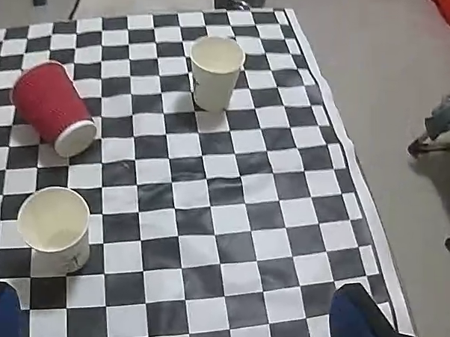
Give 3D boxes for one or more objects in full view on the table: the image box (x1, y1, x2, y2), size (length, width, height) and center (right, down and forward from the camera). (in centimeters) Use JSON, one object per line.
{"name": "white paper cup", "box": [16, 187, 90, 276], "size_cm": [7.7, 7.0, 9.1], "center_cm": [-18.5, 7.7, 48.5]}
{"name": "red paper cup", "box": [11, 60, 97, 159], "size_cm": [11.1, 7.9, 8.7], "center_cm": [-22.8, -7.1, 58.6]}
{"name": "white paper cup", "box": [190, 36, 245, 111], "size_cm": [6.5, 6.2, 9.0], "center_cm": [-1.4, -13.0, 65.4]}

